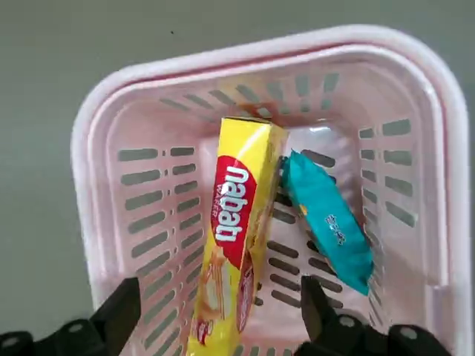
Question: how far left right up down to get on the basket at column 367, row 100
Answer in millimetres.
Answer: right by 90 mm and up by 101 mm

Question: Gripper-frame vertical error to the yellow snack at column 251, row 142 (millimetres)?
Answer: up by 74 mm

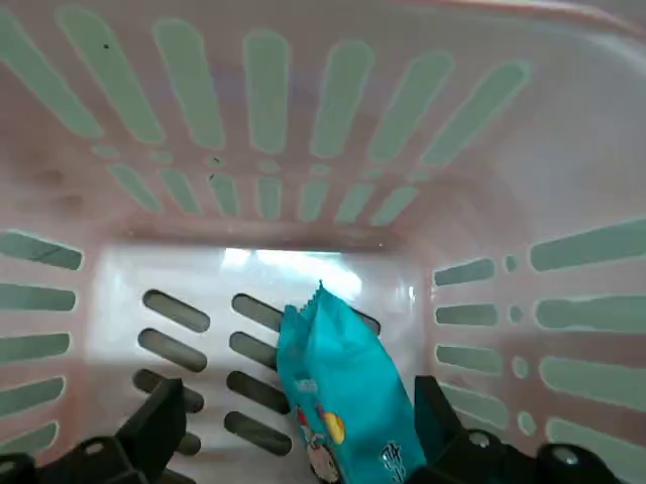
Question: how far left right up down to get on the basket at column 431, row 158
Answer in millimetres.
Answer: right by 41 mm and up by 84 mm

